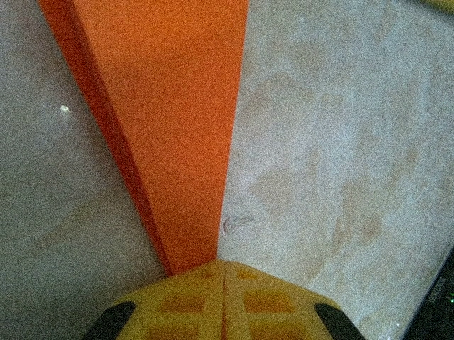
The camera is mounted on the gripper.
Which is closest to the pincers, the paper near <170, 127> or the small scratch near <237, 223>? small scratch
